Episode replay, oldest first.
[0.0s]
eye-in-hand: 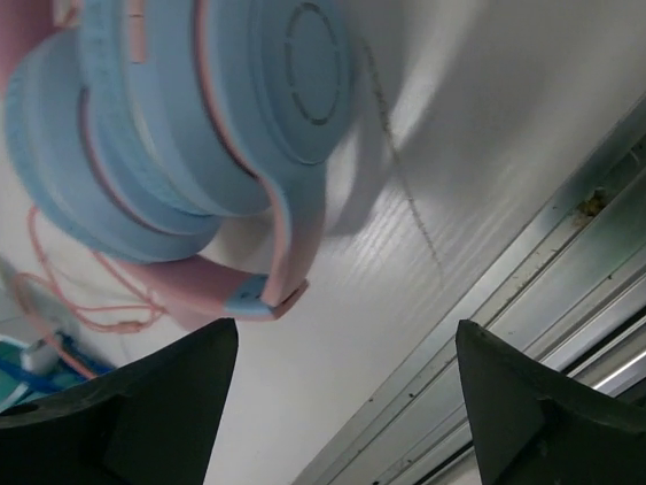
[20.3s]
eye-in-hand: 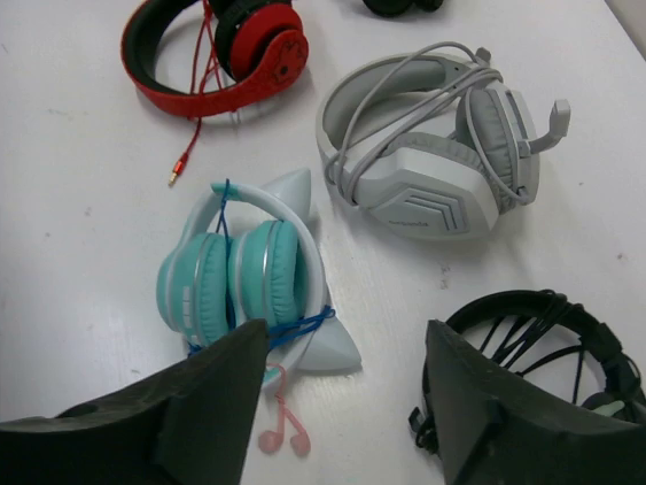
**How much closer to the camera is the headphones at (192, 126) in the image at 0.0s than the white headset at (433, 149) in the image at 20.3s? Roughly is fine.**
22cm.

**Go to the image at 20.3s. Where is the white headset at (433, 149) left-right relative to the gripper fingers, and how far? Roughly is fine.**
Right: 6cm.

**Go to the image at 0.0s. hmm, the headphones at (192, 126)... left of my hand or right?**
Left.

